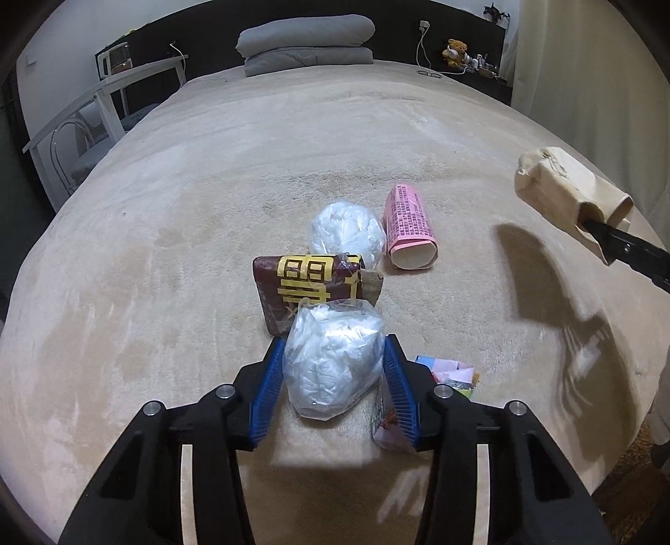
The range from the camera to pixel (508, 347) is 13.8 centimetres.
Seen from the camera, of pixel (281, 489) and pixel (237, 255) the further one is pixel (237, 255).
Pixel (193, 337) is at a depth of 14.6 centimetres.
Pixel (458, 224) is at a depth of 19.6 centimetres.
